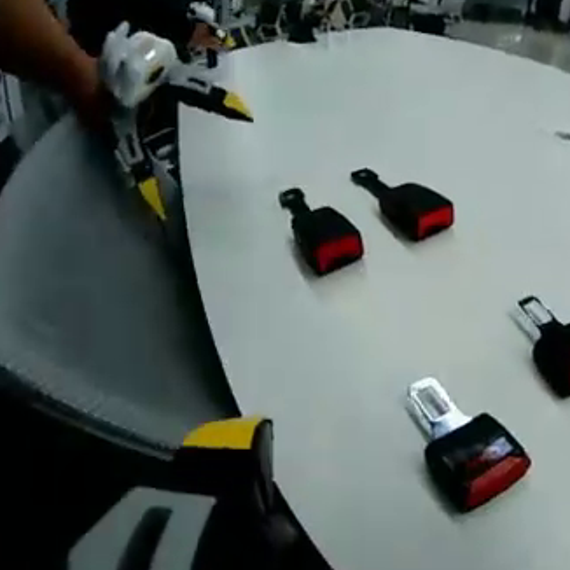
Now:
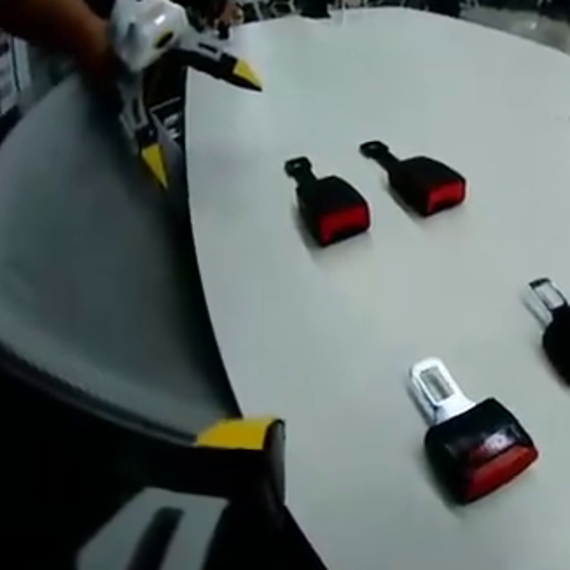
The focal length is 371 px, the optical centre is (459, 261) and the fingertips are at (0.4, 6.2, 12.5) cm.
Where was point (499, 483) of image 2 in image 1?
[495, 492]
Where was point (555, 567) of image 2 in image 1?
out of view
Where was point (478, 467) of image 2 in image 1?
[475, 478]
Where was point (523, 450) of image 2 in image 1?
[516, 460]
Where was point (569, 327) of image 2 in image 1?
[556, 342]
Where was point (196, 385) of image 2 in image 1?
[205, 409]
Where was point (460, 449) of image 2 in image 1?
[457, 461]
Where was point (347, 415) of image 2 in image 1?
[350, 434]
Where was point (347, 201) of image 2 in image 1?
[340, 231]
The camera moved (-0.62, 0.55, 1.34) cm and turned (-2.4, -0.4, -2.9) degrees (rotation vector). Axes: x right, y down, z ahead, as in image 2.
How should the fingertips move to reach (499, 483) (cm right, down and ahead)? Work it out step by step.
In image 1: (495, 492)
Lens distortion: too large to triangulate
Depth by eye ~ 17.0 cm
Right of the camera ~ 2.1 cm
Down from the camera ~ 11.7 cm
Offset = (right, down, depth) - fingertips = (2.1, 11.7, 17.0) - (0.4, 6.2, 12.5) = (1.7, 5.5, 4.5) cm
Between the fingers? no
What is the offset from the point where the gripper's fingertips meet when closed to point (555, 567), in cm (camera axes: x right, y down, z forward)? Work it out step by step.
In image 1: out of view, so can't triangulate
Depth by eye ~ 14.8 cm
Right of the camera ~ 5.3 cm
Down from the camera ~ 17.0 cm
Offset = (right, down, depth) - fingertips = (5.3, 17.0, 14.8) - (0.4, 6.2, 12.5) = (4.9, 10.8, 2.3) cm
Between the fingers? no
